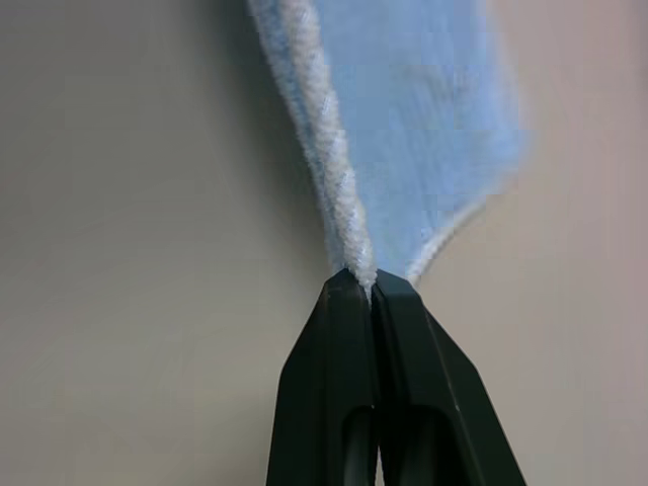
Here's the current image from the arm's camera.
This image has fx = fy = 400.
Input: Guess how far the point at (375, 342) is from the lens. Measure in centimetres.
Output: 7.2 cm
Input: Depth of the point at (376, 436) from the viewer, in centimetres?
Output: 6.0 cm
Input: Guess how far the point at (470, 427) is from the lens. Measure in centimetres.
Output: 5.7 cm
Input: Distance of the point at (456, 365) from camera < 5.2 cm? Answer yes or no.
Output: No
